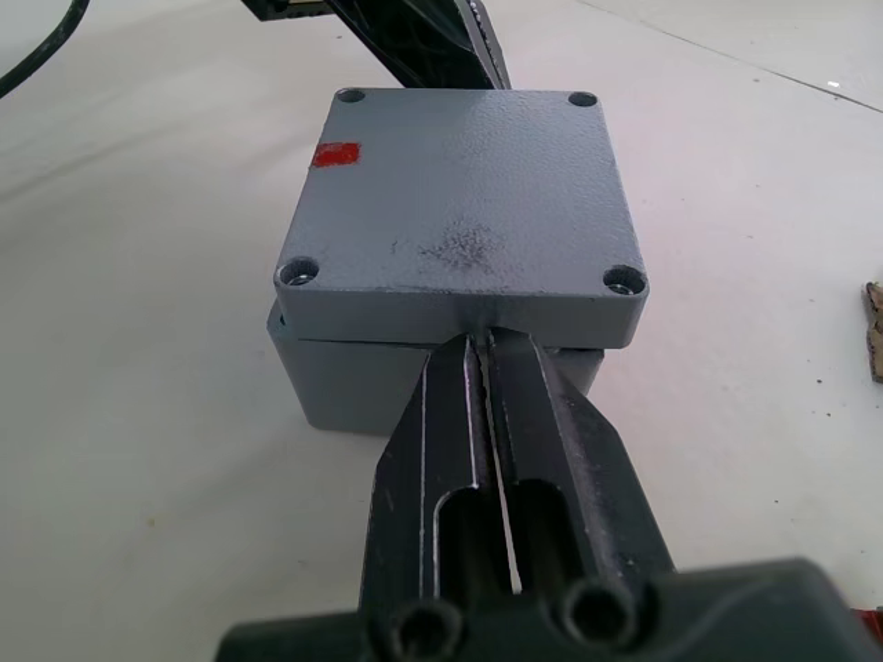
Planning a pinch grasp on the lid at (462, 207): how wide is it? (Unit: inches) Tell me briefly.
3 inches, roughly.

